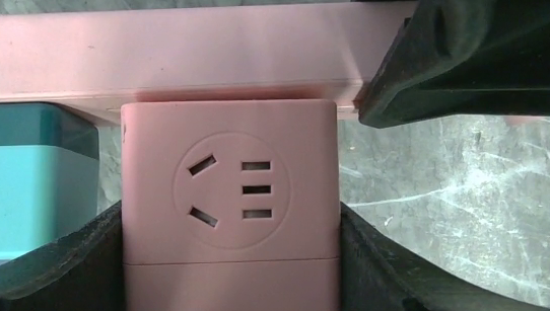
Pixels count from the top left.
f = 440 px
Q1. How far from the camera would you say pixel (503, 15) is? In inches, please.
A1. About 2.4 inches.

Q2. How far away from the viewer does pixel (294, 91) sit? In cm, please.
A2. About 12.6 centimeters.

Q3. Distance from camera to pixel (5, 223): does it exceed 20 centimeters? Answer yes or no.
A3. No.

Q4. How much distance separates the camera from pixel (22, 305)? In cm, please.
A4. About 6.6 centimeters.

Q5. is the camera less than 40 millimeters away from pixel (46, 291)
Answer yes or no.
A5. No.

